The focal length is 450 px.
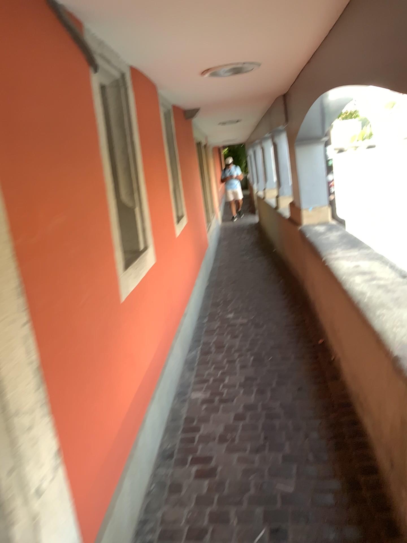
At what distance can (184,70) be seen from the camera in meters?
2.80

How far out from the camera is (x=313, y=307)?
12.6 ft

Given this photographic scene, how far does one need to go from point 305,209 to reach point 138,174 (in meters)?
2.65

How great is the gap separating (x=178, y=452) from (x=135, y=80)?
215 cm

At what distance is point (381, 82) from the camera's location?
1525 millimetres

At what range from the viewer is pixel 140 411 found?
2201mm

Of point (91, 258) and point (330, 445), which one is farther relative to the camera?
point (330, 445)

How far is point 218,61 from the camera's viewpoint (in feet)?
8.65

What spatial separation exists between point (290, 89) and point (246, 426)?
8.91ft

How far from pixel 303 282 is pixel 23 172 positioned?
347 centimetres

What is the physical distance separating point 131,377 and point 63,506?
836 millimetres

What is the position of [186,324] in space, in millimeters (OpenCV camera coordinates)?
(-153, 469, 3898)

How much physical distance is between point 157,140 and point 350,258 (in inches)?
63.2

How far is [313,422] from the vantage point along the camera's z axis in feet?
8.05

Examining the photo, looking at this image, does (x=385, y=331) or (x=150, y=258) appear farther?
(x=150, y=258)

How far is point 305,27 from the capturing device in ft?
6.98

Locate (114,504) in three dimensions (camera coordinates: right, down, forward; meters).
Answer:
(-0.34, 0.89, 1.73)

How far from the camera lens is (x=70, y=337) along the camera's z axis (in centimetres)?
148

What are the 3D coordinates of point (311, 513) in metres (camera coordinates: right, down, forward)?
(0.43, 0.98, 1.83)

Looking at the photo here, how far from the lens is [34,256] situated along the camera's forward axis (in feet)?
4.22

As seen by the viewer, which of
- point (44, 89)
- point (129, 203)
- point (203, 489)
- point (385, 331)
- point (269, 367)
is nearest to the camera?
point (44, 89)

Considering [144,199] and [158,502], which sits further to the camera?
[144,199]

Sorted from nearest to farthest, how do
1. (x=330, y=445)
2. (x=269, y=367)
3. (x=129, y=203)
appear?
(x=330, y=445), (x=129, y=203), (x=269, y=367)
